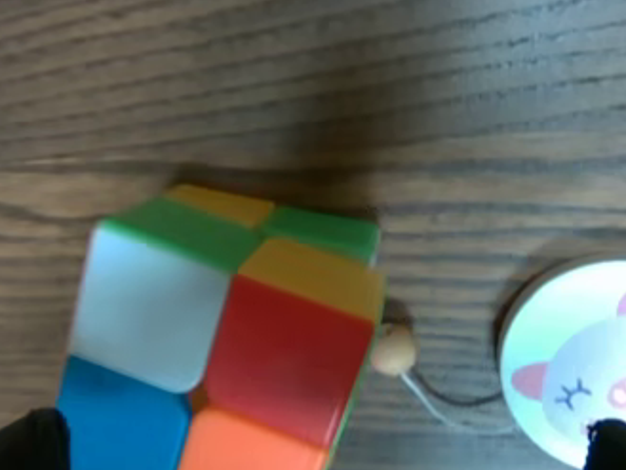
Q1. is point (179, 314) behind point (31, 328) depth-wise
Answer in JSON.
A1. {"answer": false}

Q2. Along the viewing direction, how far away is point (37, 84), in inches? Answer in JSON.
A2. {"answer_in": 5.9}

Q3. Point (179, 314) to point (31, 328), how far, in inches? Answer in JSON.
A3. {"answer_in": 3.3}

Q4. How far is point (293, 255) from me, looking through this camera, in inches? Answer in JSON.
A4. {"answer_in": 4.5}

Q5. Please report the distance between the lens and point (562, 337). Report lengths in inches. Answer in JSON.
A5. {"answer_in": 5.3}

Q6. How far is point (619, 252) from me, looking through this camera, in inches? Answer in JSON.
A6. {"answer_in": 5.4}

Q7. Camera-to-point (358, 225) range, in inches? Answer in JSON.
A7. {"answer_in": 5.5}

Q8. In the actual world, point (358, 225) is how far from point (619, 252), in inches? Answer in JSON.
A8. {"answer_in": 2.3}

